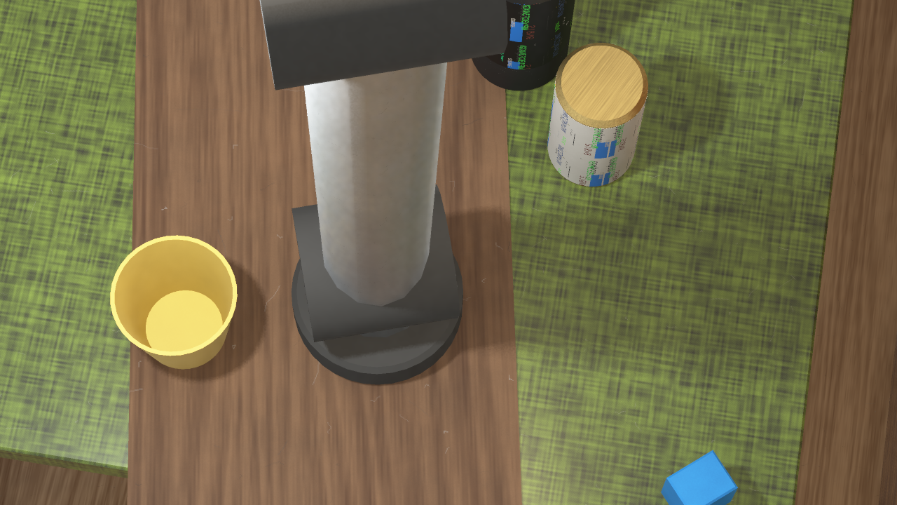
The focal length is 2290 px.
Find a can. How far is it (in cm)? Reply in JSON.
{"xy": [596, 113], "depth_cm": 161.4}
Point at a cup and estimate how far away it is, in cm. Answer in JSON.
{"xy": [175, 300], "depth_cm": 168.7}
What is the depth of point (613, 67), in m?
1.63
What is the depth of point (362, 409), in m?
1.66
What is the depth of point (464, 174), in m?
1.73
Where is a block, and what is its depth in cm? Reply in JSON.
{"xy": [700, 483], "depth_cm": 160.4}
